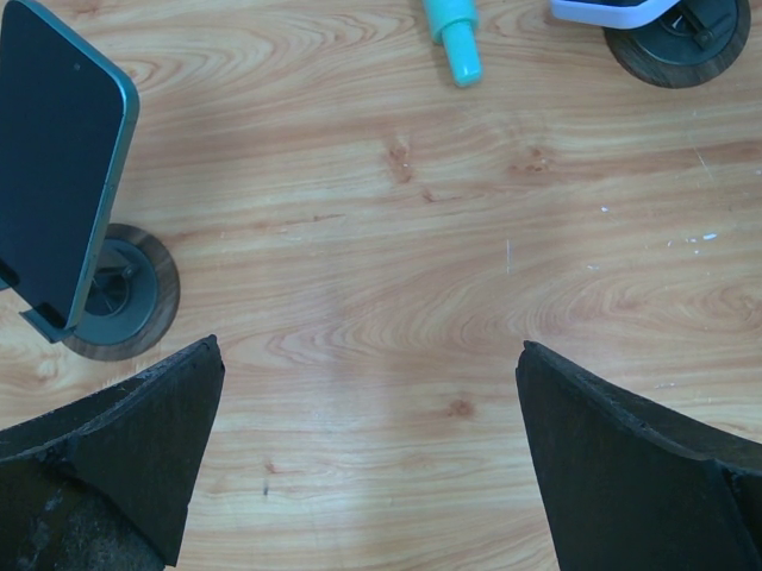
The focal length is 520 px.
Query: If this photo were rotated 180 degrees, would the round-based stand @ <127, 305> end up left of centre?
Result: no
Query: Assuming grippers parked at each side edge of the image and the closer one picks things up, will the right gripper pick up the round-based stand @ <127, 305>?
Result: no
